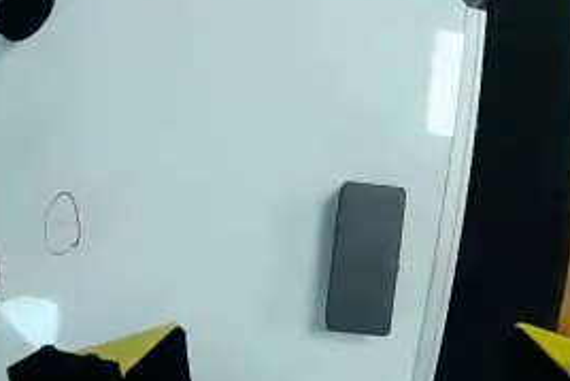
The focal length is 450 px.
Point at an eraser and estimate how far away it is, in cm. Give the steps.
Pixel: (371, 258)
Endpoints: (356, 332), (372, 184)
Size in pixels = sqrt((372 - 356)^2 + (332 - 184)^2) = 149 px
Physical size: about 10.7 cm
Depth = focal length * physical size / size in pixels = 450 * 10.7 / 149 = 32.3 cm
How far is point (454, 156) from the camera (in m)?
0.358
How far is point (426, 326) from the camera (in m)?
0.345
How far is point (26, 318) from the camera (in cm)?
34.3
